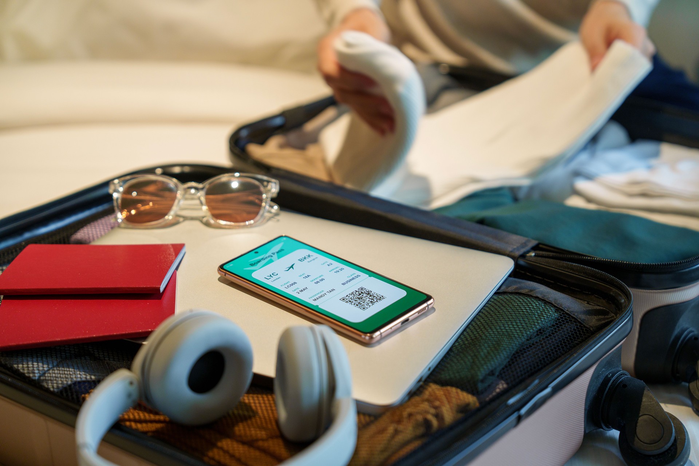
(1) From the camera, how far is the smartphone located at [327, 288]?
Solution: 52.0 cm
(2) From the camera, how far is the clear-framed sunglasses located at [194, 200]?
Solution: 68.5 cm
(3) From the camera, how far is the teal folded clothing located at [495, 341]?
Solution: 48.8 cm
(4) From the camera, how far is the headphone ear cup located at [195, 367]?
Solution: 41.8 cm
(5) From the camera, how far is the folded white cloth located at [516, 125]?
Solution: 94.6 cm
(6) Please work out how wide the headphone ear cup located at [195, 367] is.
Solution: 6.5 cm
